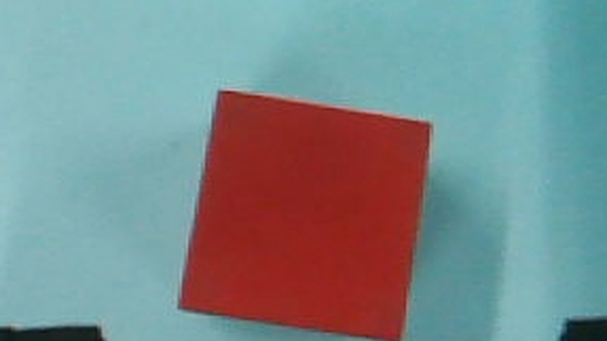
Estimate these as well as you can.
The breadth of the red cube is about 1.4 inches.
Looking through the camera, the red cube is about 6.8 inches away.
